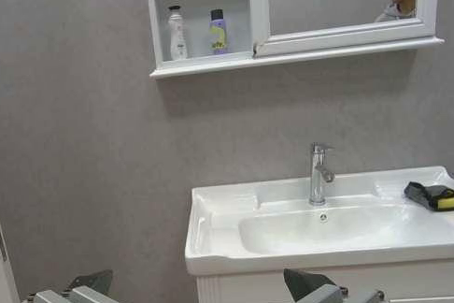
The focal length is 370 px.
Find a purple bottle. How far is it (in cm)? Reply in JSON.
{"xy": [218, 31], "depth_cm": 102.2}
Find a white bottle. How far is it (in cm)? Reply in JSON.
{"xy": [177, 33], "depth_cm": 104.3}
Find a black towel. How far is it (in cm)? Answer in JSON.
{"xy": [436, 197], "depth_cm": 98.2}
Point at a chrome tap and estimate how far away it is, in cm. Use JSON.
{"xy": [316, 172], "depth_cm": 110.8}
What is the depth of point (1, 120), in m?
1.225
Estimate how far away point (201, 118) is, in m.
1.176
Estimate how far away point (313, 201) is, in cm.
114.6
